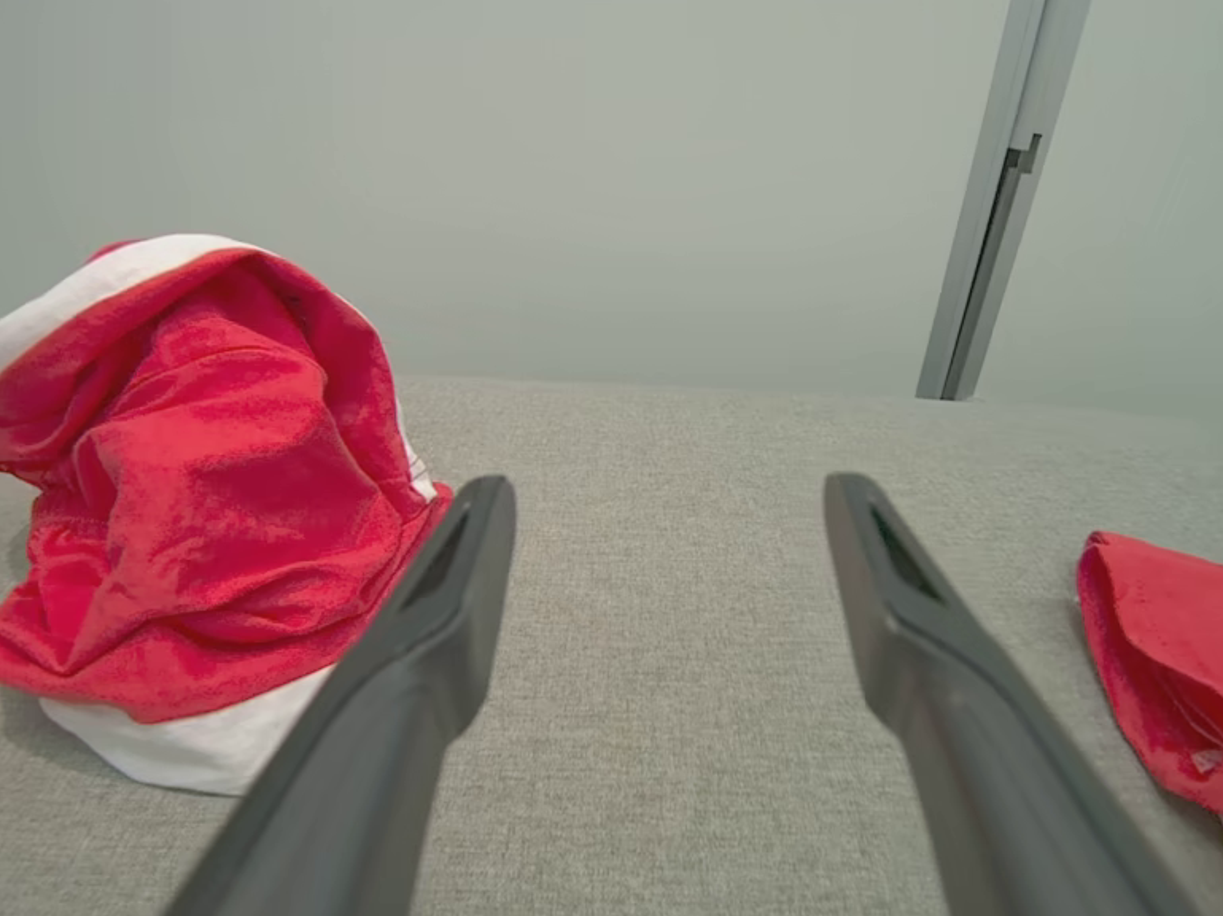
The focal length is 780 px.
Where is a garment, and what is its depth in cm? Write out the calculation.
Position in the image: (174, 388)
Endpoints: (15, 686), (307, 274)
Apparent size = √((307 - 15)² + (686 - 274)²) = 505 px
Physical size ≈ 14.3 cm
Depth = focal length × physical size / apparent size = 780 × 14.3 / 505 = 22.1 cm
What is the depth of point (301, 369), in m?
0.243
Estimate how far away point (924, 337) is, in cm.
77.7
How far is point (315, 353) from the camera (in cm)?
27.0
